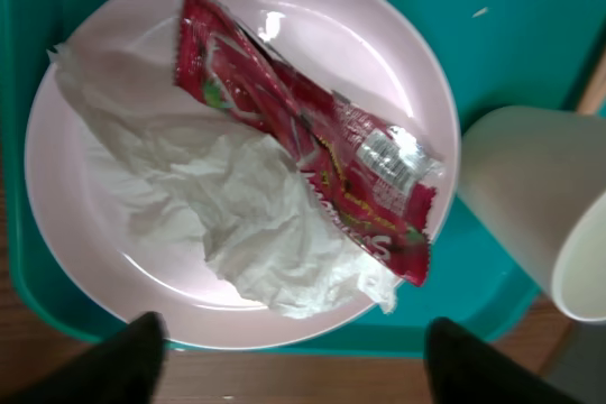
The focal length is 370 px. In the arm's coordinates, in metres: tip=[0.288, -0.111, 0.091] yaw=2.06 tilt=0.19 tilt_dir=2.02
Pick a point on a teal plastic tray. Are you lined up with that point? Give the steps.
Teal plastic tray: pixel (514, 46)
Spot straight below the gripper: (268, 225)
Error right in the picture ~ 0.122 m
Error up in the picture ~ 0.064 m
Picture right, in the arm's axes = (cos(yaw), sin(yaw)) = (cos(2.06), sin(2.06)) = (-0.470, 0.883)
Picture up, in the arm's axes = (-sin(yaw), cos(yaw)) = (-0.883, -0.470)
Move = error right * picture right + error up * picture up = 0.122 * (-0.470, 0.883) + 0.064 * (-0.883, -0.470) = (-0.114, 0.078) m
New position = tip + move = (0.288, -0.111) + (-0.114, 0.078) = (0.174, -0.033) m
Distance to move = sqrt((-0.114)**2 + 0.078**2) = 0.138 m
Lined up (within 0.02 m)? 0.138 >= 0.02, so no
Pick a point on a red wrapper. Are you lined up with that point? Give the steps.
Red wrapper: pixel (365, 163)
Spot straight below the gripper: (268, 225)
Error right in the picture ~ 0.039 m
Error up in the picture ~ 0.024 m
Picture right, in the arm's axes = (cos(yaw), sin(yaw)) = (cos(2.06), sin(2.06)) = (-0.470, 0.883)
Picture up, in the arm's axes = (-sin(yaw), cos(yaw)) = (-0.883, -0.470)
Move = error right * picture right + error up * picture up = 0.039 * (-0.470, 0.883) + 0.024 * (-0.883, -0.470) = (-0.040, 0.023) m
New position = tip + move = (0.288, -0.111) + (-0.040, 0.023) = (0.248, -0.088) m
Distance to move = sqrt((-0.040)**2 + 0.023**2) = 0.046 m
Lined up (within 0.02 m)? 0.046 >= 0.02, so no
